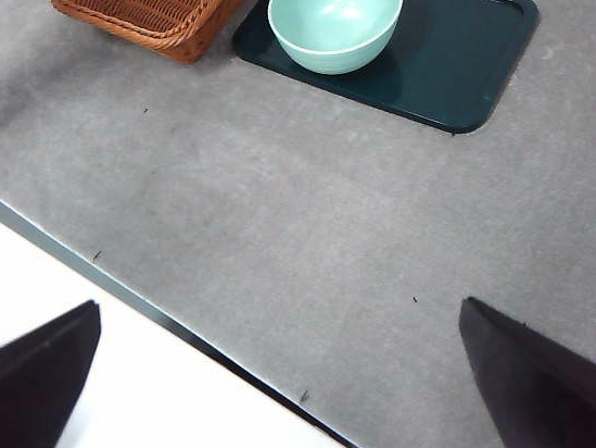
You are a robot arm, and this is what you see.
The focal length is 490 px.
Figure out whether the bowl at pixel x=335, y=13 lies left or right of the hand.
Right
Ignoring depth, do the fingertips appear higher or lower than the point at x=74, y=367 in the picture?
Higher
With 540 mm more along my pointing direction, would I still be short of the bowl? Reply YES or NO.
NO
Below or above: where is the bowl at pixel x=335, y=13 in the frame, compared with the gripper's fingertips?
Above
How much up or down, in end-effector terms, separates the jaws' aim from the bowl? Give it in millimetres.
65 mm up
